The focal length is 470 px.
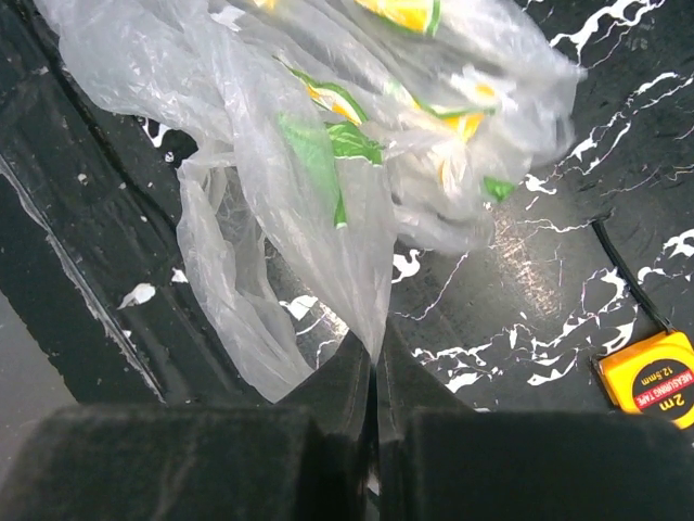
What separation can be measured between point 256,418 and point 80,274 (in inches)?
14.06

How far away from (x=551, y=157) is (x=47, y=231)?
13.66 inches

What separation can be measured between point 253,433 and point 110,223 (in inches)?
13.66

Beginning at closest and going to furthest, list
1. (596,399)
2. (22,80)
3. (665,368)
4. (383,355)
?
(383,355) → (665,368) → (596,399) → (22,80)

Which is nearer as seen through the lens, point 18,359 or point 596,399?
point 596,399

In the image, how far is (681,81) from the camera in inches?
11.13

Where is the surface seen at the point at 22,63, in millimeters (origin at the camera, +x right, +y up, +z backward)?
(-224, 136, -341)

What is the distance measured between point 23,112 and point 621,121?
0.405m

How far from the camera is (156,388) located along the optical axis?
0.340 m

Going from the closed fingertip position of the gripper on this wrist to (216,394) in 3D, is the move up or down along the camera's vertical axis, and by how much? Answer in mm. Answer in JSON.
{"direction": "down", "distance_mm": 74}

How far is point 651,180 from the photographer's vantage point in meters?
0.289

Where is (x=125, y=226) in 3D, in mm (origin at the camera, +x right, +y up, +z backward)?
(-154, 24, -338)

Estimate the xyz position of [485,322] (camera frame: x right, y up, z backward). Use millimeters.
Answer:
(93, -42, -308)

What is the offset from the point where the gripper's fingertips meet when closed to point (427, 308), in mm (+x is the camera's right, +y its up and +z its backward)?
(46, -12, -164)

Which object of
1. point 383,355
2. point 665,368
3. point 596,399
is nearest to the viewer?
point 383,355

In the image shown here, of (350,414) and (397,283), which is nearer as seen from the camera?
(350,414)

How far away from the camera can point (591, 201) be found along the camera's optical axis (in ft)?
0.966

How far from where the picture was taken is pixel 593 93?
0.290m

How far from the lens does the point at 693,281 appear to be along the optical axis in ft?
0.947

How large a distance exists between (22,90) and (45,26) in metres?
0.047

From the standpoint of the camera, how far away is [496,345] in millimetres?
308

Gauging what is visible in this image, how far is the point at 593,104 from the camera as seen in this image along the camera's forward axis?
0.291 m

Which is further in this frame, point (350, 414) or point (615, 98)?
point (615, 98)

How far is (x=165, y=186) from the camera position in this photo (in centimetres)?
33.2

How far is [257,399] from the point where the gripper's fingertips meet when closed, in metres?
0.212

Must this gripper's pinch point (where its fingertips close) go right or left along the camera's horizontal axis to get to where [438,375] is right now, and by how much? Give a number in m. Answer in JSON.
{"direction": "right", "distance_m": 0.053}

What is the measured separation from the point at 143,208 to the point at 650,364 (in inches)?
13.73
